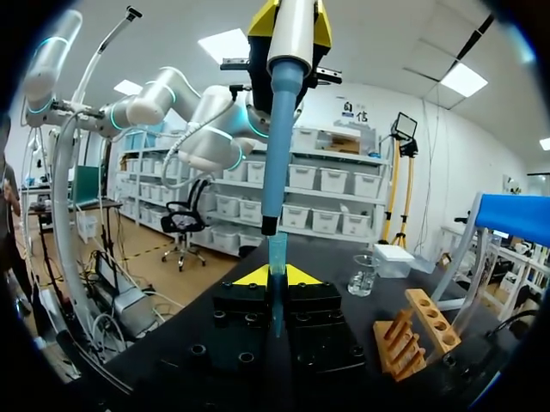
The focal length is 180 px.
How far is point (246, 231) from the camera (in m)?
2.194
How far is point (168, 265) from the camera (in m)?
1.615
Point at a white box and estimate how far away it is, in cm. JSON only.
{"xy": [302, 175], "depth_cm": 182.4}
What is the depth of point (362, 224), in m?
1.699
